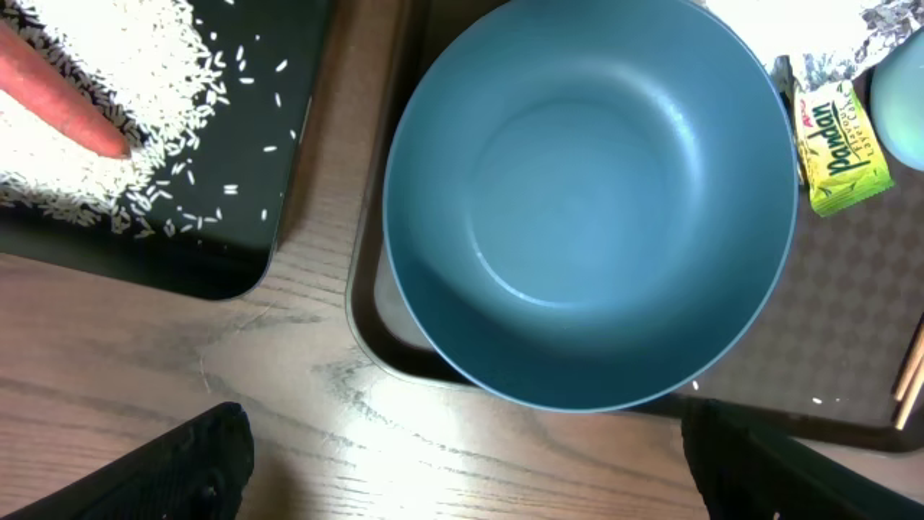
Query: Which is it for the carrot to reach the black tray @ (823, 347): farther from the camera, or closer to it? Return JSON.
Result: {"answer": "farther"}
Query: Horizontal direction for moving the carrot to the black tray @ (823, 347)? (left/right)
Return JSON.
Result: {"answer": "right"}
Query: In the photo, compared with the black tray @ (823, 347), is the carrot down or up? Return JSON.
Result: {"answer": "up"}
